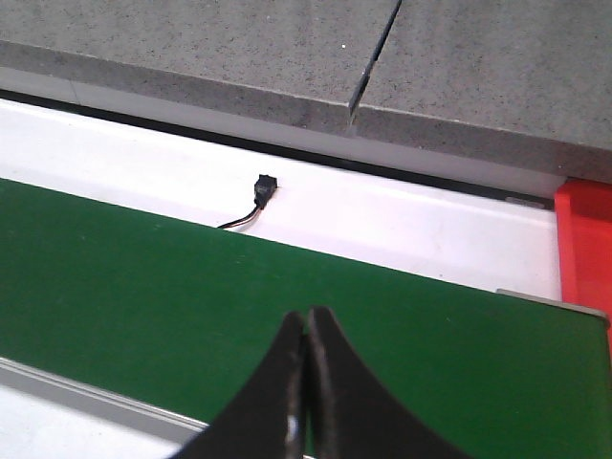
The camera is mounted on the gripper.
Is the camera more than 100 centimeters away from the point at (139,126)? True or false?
False.
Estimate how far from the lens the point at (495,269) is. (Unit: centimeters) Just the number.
45.4
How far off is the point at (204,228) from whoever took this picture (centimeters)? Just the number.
39.8
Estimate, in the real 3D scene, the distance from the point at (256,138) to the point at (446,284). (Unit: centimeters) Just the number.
30.4
